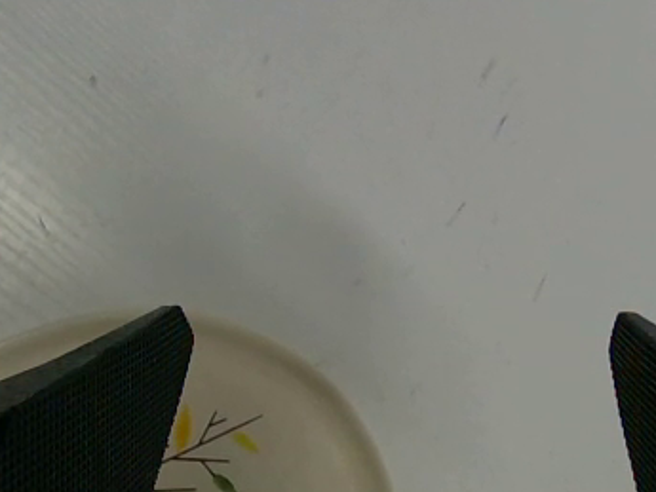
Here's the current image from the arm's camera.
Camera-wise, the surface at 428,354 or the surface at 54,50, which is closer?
The surface at 54,50.
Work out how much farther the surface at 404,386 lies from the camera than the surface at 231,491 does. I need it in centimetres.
4.4 centimeters.
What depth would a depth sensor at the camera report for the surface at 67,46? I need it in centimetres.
28.3 centimeters.
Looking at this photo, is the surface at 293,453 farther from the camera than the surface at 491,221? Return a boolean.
False
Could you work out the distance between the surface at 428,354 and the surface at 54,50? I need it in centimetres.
19.7 centimeters.
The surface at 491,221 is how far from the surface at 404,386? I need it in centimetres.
9.5 centimeters.
